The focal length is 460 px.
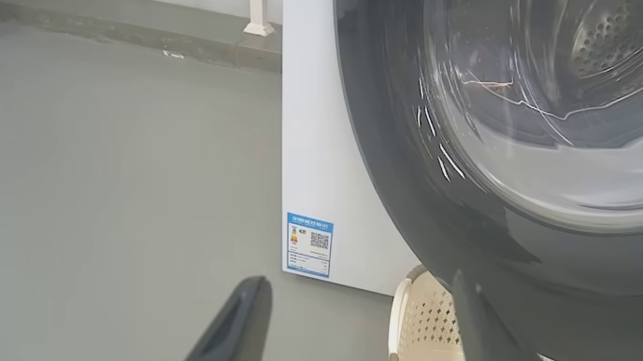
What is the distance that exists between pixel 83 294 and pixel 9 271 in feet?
0.382

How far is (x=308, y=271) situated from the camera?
2.106ft

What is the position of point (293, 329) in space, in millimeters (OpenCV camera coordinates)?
(-35, 195, 592)

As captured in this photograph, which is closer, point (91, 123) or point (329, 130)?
point (329, 130)

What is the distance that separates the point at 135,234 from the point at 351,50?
48.0 centimetres

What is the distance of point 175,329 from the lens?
586 mm

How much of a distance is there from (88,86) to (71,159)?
1.145 ft

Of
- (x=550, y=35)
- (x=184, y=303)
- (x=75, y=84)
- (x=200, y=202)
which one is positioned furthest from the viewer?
(x=75, y=84)

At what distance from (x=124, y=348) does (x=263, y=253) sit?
0.739ft

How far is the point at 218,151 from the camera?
95.1cm

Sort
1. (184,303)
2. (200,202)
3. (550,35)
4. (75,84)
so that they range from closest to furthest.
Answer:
1. (550,35)
2. (184,303)
3. (200,202)
4. (75,84)

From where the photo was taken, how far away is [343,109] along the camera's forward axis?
19.28 inches

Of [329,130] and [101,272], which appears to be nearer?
[329,130]

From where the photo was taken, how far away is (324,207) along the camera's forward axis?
57.2cm

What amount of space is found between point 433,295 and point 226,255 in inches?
12.73

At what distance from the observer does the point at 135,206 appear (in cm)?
79.0

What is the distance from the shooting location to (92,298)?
2.038 ft

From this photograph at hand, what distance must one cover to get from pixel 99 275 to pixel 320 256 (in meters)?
0.307

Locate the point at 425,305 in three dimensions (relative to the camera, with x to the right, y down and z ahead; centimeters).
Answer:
(12.7, 15.3, 53.9)

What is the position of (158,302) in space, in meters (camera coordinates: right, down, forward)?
(-0.213, 0.163, 0.622)

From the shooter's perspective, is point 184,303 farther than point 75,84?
No

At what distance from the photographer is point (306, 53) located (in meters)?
0.478

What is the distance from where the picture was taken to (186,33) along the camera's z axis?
1.314m
